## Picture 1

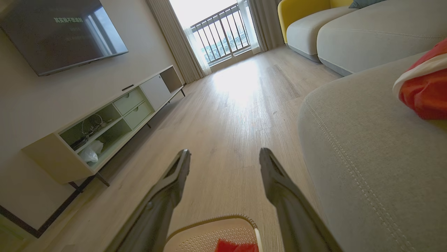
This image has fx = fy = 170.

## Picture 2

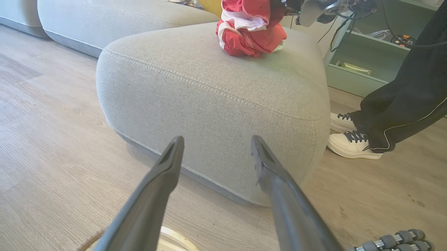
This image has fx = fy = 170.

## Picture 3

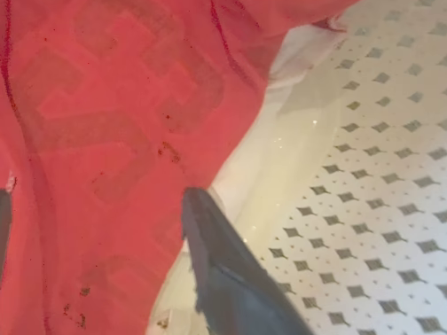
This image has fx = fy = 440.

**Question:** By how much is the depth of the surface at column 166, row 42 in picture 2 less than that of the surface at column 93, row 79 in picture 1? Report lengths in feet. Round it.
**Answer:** 4 ft.

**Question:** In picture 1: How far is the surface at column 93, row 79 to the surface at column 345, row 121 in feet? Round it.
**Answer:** 7 ft.

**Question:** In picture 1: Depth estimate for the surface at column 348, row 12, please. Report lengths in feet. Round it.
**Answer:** 4 ft.

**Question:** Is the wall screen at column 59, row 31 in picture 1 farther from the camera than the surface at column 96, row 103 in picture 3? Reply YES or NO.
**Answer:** YES.

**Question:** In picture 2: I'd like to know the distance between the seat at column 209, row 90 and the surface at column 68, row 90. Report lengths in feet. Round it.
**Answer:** 3 ft.

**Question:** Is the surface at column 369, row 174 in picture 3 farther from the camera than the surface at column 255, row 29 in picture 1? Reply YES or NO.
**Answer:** NO.

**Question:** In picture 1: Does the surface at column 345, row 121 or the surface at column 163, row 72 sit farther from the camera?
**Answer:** The surface at column 163, row 72.

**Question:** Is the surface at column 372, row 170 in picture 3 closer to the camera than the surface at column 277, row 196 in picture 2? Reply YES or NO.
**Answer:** NO.

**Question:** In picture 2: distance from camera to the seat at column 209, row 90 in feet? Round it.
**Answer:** 1 ft.

